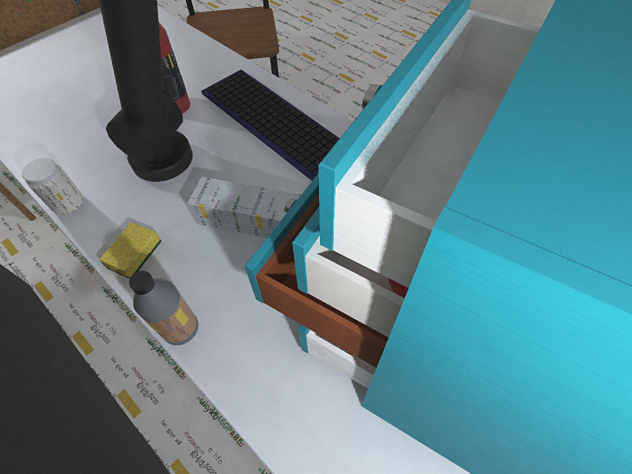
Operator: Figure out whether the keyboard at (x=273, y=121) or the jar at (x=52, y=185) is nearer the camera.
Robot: The jar
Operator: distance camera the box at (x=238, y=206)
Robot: 74.4 centimetres
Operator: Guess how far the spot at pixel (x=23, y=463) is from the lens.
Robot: 65.0 centimetres
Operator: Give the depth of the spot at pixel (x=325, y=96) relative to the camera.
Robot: 237.0 centimetres
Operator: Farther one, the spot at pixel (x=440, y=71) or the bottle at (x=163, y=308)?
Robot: The bottle at (x=163, y=308)
